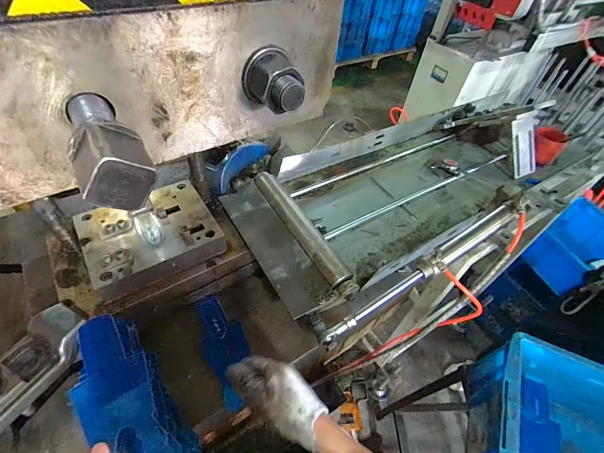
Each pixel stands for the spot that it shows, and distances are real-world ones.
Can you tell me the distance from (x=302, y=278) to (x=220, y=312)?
163mm

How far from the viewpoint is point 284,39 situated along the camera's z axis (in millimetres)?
240

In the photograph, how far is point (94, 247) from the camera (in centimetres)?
48.3

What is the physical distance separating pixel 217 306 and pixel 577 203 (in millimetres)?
1771

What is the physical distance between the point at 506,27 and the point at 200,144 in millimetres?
1532

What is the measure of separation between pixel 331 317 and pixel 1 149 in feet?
1.610

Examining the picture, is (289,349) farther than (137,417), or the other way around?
(289,349)

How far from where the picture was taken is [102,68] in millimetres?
189

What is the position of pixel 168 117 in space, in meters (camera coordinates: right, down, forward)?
(-0.097, -0.079, 0.230)

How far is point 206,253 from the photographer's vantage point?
1.705 feet

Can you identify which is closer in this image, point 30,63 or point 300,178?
point 30,63

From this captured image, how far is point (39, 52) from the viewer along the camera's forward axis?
0.168 meters

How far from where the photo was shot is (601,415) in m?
0.582

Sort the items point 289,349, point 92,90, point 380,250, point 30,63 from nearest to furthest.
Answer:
point 30,63 < point 92,90 < point 289,349 < point 380,250

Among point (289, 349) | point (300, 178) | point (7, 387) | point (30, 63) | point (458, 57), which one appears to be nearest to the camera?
point (30, 63)

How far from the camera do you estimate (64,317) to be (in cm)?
42.8

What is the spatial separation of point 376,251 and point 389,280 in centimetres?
6.0

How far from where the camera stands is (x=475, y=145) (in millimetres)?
873

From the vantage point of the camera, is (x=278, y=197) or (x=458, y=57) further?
(x=458, y=57)

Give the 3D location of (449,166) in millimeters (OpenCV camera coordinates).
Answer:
(369, -147, 782)

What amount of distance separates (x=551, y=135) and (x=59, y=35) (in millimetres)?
1009

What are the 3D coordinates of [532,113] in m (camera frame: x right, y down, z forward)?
(0.540, -0.262, 0.734)

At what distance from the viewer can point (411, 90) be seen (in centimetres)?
173.1
